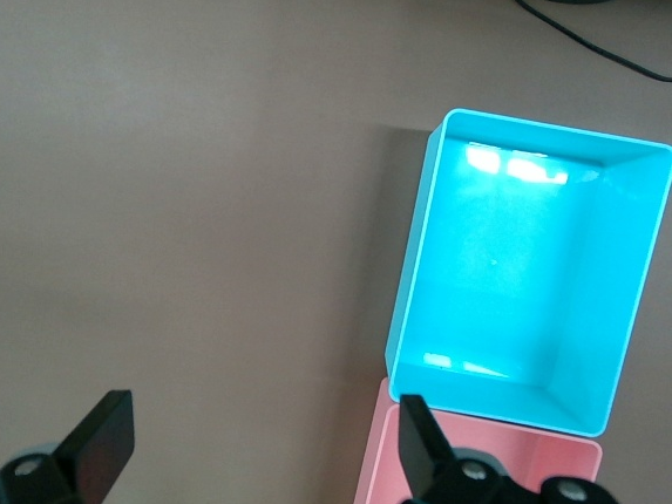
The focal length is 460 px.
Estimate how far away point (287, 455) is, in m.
0.613
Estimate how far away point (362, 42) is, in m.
0.552
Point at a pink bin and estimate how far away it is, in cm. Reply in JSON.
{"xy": [533, 454], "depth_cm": 59.9}
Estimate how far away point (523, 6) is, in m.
0.539
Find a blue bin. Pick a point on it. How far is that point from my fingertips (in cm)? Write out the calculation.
Where the fingertips would meet: at (269, 403), depth ≈ 16.4 cm
Blue bin: at (537, 216), depth ≈ 57.0 cm
Ahead = object depth − fingertip depth = 57.0 − 16.4 = 40.6 cm
Right of the fingertips ≈ 31.2 cm
Down from the fingertips ≈ -8.8 cm
Straight-line distance = √(ahead² + right² + down²) = √(40.6² + 31.2² + (-8.8)²) = 52.0 cm
